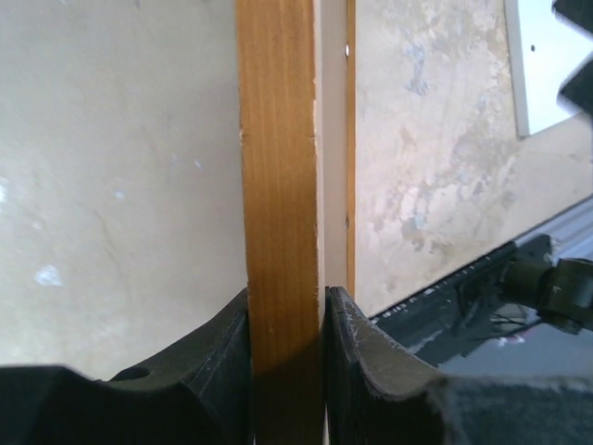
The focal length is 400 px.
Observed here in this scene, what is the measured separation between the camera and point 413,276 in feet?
1.638

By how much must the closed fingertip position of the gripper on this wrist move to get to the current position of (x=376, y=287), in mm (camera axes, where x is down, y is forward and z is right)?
(52, 328, 97)

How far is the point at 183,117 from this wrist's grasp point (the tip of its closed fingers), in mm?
255

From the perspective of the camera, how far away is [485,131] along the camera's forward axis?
517 millimetres

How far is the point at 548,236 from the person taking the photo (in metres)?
0.599

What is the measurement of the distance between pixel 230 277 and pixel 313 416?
291mm

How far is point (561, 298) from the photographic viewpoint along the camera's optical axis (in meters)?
0.455

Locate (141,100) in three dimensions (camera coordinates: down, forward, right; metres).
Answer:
(-0.102, 0.339, -0.129)

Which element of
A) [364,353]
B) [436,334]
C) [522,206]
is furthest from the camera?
[522,206]

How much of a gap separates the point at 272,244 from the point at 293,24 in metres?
0.056

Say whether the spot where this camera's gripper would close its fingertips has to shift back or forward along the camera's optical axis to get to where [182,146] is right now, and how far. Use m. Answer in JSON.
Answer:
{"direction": "forward", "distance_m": 0.209}

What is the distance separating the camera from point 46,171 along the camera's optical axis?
0.319m

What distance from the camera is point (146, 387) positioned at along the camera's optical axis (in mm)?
61

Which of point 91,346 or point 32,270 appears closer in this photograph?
point 32,270

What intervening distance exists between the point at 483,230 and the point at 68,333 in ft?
1.648

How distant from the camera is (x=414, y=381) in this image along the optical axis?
0.211 feet

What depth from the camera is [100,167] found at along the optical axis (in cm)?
33.4

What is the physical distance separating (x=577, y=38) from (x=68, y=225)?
68.4 cm

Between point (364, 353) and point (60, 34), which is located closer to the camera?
point (364, 353)

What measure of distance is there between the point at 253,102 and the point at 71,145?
0.907 ft

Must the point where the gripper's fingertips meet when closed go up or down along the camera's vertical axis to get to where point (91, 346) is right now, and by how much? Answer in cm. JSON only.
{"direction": "down", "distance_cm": 8.1}

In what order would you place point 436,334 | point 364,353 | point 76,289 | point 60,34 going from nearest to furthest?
point 364,353 < point 60,34 < point 76,289 < point 436,334

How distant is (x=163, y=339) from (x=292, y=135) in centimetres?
32.6

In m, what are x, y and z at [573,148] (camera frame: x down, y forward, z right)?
(-0.117, 0.605, 0.439)

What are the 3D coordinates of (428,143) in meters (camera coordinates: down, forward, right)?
(-0.097, 0.479, 0.162)

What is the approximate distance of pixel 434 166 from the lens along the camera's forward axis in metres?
0.488

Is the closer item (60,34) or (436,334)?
(60,34)
